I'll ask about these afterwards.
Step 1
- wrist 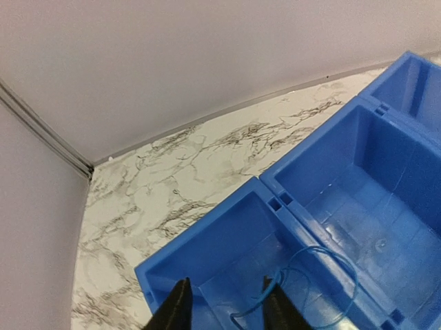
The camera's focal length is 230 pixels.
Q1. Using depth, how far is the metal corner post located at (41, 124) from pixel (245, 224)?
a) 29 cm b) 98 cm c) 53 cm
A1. c) 53 cm

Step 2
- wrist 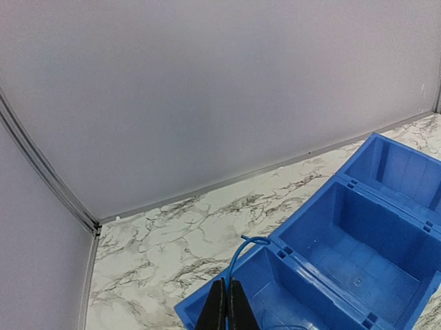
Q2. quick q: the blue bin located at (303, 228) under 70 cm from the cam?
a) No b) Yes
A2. b) Yes

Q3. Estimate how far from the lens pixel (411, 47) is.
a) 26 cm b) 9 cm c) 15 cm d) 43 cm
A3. d) 43 cm

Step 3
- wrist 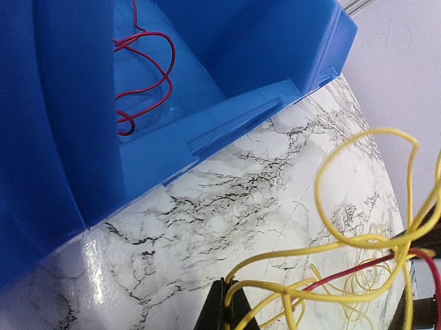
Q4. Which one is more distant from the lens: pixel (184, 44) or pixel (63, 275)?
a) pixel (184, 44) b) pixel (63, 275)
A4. a) pixel (184, 44)

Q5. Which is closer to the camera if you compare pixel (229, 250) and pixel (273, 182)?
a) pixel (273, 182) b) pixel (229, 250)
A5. b) pixel (229, 250)

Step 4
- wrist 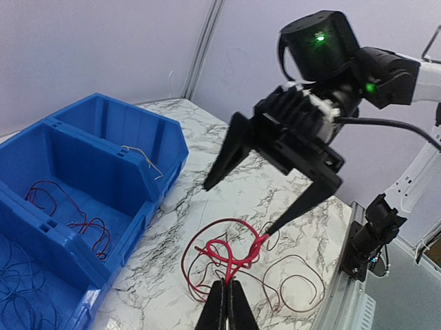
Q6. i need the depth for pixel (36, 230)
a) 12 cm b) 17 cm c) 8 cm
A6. b) 17 cm

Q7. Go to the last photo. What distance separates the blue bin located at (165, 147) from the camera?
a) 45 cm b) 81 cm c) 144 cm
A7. a) 45 cm

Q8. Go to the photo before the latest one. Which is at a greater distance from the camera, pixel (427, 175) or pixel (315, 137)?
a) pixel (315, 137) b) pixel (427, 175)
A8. b) pixel (427, 175)

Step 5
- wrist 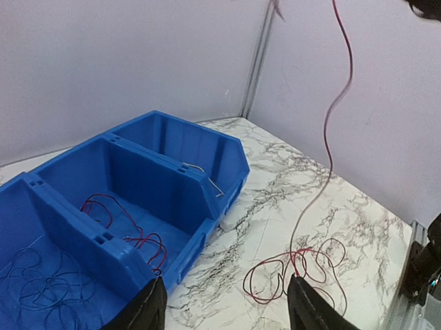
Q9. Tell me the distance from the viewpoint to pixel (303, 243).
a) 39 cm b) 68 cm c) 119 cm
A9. a) 39 cm

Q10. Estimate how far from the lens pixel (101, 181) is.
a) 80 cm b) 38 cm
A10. b) 38 cm

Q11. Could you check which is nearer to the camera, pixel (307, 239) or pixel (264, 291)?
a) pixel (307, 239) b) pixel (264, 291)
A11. b) pixel (264, 291)

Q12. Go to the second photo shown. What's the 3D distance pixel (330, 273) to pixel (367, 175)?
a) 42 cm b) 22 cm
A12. b) 22 cm

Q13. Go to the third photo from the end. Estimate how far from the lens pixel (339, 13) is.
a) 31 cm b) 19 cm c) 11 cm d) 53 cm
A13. c) 11 cm

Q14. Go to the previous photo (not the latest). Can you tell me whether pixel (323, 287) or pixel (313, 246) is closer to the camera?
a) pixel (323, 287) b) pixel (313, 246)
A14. a) pixel (323, 287)

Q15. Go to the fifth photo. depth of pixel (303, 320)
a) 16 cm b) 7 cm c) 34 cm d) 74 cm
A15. b) 7 cm

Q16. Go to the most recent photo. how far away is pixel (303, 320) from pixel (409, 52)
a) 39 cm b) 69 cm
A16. b) 69 cm

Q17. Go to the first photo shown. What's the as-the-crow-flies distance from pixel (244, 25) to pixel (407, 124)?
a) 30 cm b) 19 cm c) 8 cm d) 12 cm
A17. a) 30 cm

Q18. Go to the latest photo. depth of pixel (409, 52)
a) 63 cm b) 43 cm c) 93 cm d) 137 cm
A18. b) 43 cm

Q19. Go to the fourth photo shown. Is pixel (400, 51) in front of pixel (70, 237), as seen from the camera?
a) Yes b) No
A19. b) No

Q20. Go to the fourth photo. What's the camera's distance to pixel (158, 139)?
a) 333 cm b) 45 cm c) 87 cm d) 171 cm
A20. b) 45 cm

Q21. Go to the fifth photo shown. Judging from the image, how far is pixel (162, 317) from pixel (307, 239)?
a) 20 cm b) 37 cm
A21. b) 37 cm

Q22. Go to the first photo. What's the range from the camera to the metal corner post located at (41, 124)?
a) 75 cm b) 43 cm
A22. b) 43 cm

